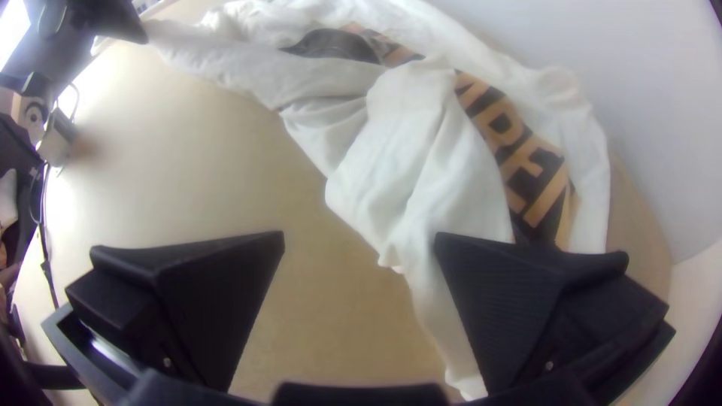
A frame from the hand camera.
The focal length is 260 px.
[INFO] the spot at (177, 62) distance to camera: 0.21 m.
[INFO] the spot at (327, 16) z-depth: 0.33 m.
[INFO] estimated depth of the spot at (251, 83): 0.21 m.
[INFO] the spot at (271, 303) depth estimate: 0.16 m.
[INFO] lens-to-spot at (294, 251) distance: 0.18 m.
[INFO] the spot at (303, 302) distance from lens: 0.17 m.
[INFO] camera depth of the spot at (368, 103): 0.21 m.
